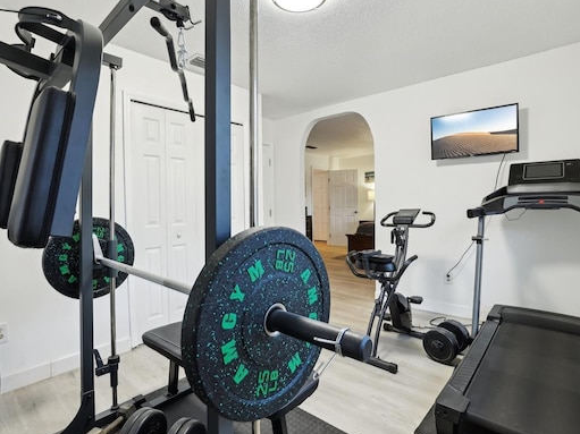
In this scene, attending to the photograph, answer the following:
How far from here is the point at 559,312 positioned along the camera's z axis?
2.81 m

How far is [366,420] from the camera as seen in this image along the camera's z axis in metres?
1.80

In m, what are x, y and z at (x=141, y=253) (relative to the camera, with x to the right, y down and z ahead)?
(-1.24, 0.30, 2.77)

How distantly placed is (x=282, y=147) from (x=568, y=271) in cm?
359

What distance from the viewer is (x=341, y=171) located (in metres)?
9.03

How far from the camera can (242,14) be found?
2160mm

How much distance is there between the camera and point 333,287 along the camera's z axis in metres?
4.67

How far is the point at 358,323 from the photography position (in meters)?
3.21

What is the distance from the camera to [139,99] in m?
2.73

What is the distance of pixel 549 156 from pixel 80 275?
354cm

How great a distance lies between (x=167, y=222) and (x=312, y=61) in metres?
1.93

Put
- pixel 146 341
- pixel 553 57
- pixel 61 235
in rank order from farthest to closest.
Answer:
pixel 553 57
pixel 146 341
pixel 61 235

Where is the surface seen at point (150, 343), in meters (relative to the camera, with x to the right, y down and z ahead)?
(-0.72, 0.65, 1.72)

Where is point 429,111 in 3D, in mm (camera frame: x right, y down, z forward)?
(1457, -1105, 3444)

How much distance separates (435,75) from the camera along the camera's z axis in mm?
3282

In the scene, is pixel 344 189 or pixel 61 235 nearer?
pixel 61 235

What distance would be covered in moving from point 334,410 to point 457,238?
7.15ft

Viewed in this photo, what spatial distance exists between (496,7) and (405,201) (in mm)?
1947

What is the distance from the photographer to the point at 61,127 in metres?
0.74

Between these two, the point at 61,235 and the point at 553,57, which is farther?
the point at 553,57

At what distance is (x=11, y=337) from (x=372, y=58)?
3384 mm

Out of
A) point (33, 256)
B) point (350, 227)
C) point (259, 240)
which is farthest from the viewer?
point (350, 227)
